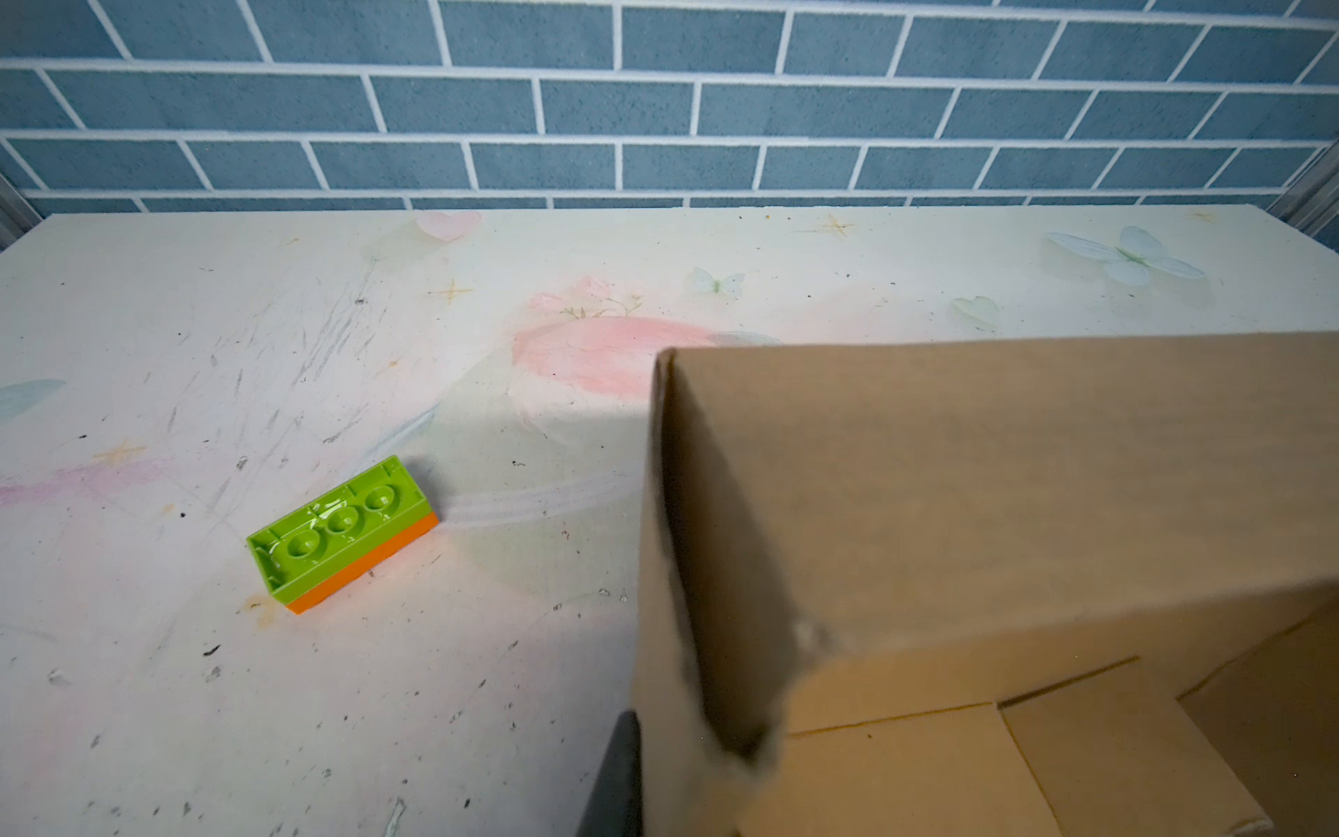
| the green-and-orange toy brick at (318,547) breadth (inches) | 1.5 |
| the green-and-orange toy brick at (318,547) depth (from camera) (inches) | 7.9 |
